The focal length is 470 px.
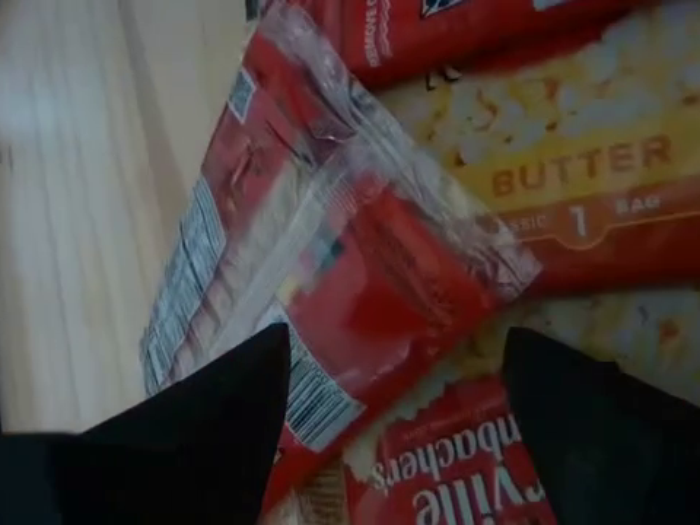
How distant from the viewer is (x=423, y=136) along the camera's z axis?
130mm

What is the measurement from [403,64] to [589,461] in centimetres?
10.5

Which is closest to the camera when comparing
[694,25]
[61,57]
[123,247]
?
[694,25]

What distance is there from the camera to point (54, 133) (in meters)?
0.301

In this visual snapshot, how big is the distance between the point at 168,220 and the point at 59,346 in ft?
0.416

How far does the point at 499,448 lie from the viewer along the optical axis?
0.381 feet

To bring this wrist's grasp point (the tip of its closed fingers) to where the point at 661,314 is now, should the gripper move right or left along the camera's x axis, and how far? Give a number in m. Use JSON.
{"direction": "right", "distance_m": 0.054}

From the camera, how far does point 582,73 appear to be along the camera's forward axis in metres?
0.107

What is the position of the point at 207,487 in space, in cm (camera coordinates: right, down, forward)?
(-1.9, 3.0, 6.2)

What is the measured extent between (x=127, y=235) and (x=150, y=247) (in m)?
0.023

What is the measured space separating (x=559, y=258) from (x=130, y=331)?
0.202 m

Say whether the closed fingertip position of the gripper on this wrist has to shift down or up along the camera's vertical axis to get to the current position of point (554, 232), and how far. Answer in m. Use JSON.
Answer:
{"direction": "up", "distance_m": 0.027}

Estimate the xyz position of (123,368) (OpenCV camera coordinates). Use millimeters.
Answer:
(-112, 52, 235)

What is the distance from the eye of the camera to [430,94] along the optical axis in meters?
0.130

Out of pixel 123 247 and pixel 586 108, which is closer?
pixel 586 108

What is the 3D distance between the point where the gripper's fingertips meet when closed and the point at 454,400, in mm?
27

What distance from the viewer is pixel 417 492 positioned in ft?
0.426

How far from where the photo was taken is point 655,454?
0.194 ft

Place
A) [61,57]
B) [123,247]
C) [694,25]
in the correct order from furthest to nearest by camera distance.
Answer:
[61,57] → [123,247] → [694,25]

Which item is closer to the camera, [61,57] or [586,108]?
[586,108]

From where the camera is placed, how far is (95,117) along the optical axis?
0.893 ft

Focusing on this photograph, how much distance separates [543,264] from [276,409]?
7.0cm

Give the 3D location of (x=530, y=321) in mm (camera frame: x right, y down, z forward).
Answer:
(45, 15, 115)

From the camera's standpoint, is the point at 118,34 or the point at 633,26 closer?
the point at 633,26

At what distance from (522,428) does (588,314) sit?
32 mm

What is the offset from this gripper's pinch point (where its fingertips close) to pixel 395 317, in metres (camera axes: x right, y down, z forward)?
(-0.001, -0.006, 0.012)

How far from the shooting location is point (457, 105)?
125 mm
